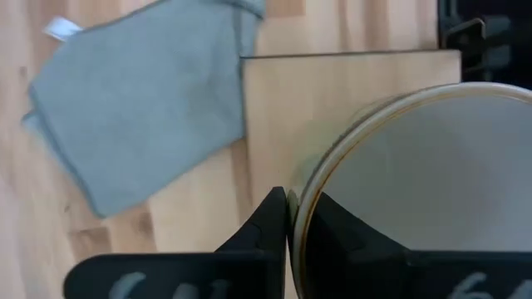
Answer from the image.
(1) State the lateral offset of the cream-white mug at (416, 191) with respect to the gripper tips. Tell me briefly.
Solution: It comes to 5 cm right.
